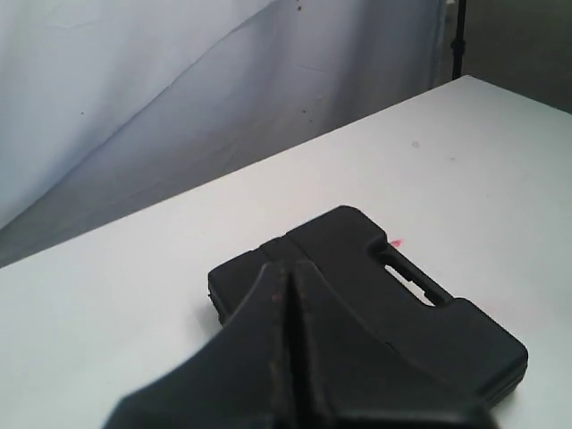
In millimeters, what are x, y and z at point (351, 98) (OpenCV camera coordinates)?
(180, -257, 1178)

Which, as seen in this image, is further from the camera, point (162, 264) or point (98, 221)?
point (98, 221)

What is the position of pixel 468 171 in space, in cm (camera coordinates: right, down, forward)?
(28.9, -3.7, 69.4)

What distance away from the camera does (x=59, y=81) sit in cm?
77.3

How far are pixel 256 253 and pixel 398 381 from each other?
0.46 metres

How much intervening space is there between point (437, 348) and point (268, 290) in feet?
1.16

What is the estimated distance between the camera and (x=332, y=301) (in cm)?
9.3

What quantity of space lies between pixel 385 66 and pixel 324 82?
192 mm

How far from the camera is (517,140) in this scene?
0.74 m

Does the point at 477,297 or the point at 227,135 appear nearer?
the point at 477,297

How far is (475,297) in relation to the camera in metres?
0.51

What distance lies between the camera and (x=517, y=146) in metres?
0.73

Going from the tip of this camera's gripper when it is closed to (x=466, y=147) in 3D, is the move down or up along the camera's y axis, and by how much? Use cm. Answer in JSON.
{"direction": "up", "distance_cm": 11.0}

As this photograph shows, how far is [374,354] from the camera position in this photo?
0.07m

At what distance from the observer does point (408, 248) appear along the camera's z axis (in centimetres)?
57.6

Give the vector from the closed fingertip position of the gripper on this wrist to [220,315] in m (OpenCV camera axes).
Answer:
(-0.074, 0.104, 0.376)

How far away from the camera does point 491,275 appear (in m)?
0.53

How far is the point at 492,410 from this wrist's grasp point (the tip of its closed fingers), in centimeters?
38.7

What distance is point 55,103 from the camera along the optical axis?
0.79 m

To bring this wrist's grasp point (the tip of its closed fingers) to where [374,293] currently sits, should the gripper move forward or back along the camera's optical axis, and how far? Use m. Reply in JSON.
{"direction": "forward", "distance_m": 0.336}

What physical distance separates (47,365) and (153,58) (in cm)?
56.9

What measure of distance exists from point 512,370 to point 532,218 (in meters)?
0.28

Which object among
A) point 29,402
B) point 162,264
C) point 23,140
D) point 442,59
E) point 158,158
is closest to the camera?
point 29,402

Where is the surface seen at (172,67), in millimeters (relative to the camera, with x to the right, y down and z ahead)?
(-221, -252, 874)

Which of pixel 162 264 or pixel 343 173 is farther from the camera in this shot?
pixel 343 173

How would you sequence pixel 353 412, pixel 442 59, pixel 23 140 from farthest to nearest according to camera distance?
pixel 442 59 > pixel 23 140 > pixel 353 412

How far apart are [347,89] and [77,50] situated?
64.9cm
